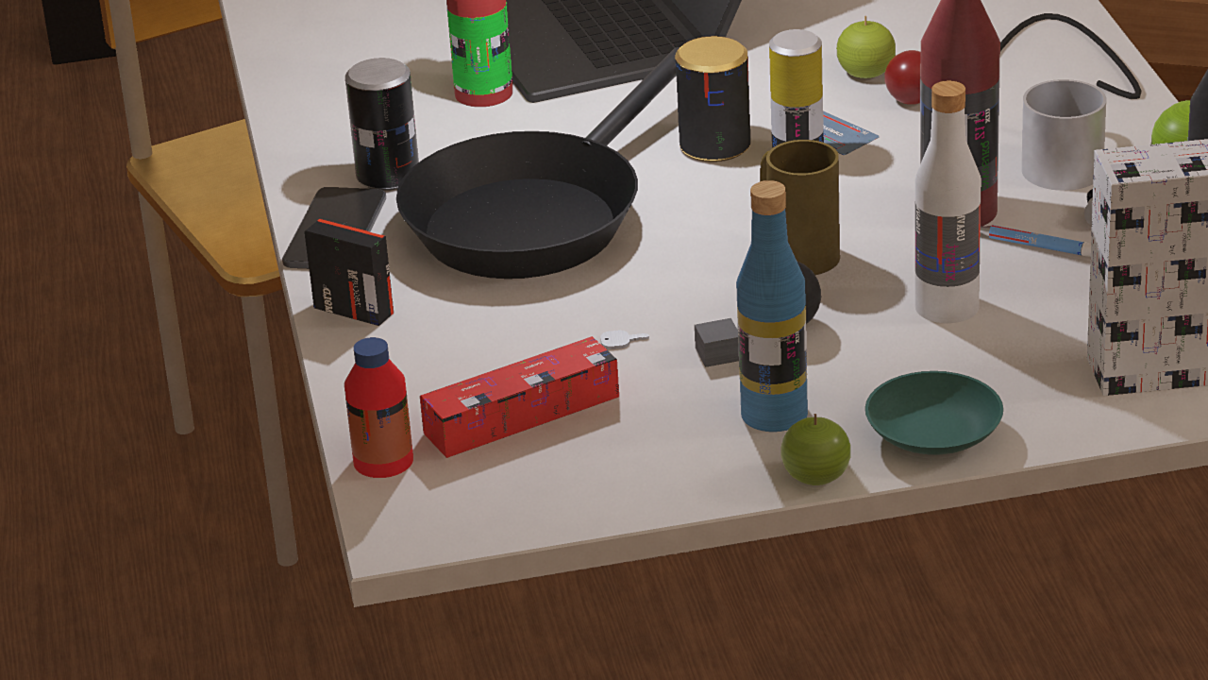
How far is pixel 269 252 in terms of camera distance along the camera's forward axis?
3.99 m

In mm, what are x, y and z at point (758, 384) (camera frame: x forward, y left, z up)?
(2698, -136, -40)

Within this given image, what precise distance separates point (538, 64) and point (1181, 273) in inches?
35.18

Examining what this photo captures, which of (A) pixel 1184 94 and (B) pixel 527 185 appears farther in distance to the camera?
(A) pixel 1184 94

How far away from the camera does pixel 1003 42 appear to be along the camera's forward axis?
10.874ft

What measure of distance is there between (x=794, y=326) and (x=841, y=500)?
159mm

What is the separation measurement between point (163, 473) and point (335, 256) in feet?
5.15

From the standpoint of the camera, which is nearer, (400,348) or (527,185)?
(400,348)

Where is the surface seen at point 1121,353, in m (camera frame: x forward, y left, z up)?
(2.717, -0.459, -0.012)

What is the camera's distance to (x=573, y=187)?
3.10m

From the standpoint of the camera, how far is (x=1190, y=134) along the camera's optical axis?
2809 millimetres

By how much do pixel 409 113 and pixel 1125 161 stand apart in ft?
2.58

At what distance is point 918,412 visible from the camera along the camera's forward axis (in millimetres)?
2727

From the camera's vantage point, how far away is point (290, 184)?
314.8 centimetres

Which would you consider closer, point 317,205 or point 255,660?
point 317,205

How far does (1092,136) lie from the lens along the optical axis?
119.18 inches

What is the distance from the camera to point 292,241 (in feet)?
9.95
